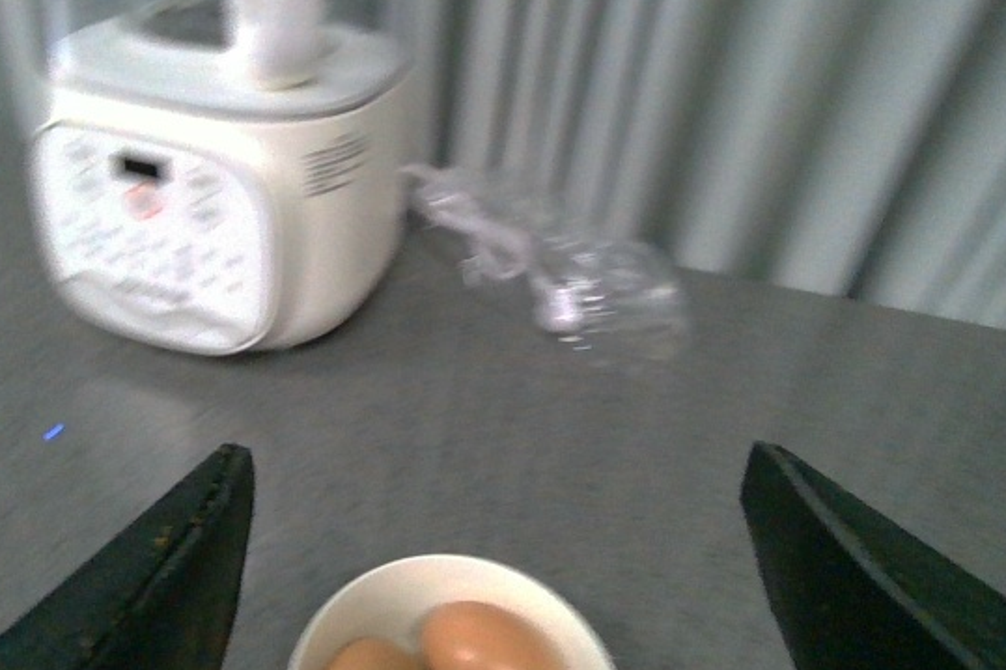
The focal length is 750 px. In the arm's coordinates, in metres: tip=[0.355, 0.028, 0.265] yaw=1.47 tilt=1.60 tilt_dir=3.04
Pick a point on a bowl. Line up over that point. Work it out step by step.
Bowl: pixel (316, 650)
Where the gripper would land: below the picture
Error right in the picture ≈ -0.034 m
Error up in the picture ≈ 0.098 m
Picture right, in the arm's axes = (cos(yaw), sin(yaw)) = (cos(1.47), sin(1.47)) = (0.101, 0.995)
Picture up, in the arm's axes = (-sin(yaw), cos(yaw)) = (-0.995, 0.101)
Move = error right * picture right + error up * picture up = -0.034 * (0.101, 0.995) + 0.098 * (-0.995, 0.101) = (-0.101, -0.024) m
New position = tip + move = (0.355, 0.028) + (-0.101, -0.024) = (0.254, 0.004) m
Length of the move = sqrt((-0.101)^2 + (-0.024)^2) = 0.104 m
Already lined up (within 0.02 m)? 0.104 >= 0.02, so no
